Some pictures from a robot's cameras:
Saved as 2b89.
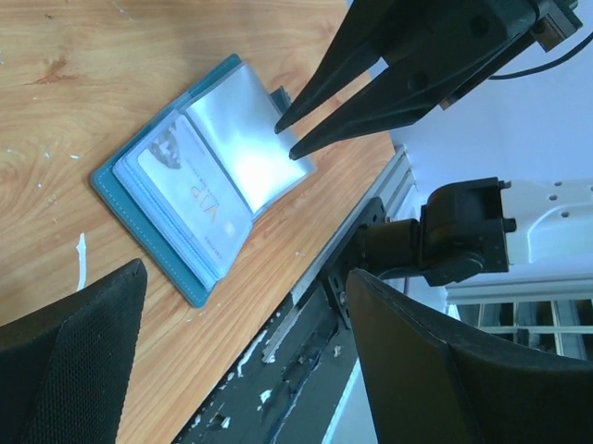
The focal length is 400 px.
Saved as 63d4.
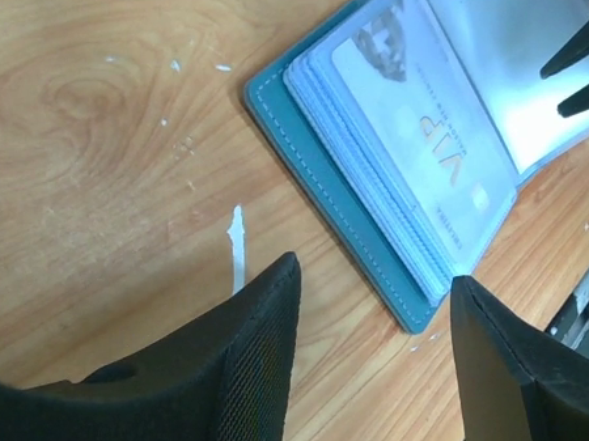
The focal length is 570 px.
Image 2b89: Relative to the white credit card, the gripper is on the right.
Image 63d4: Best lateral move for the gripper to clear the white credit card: left.
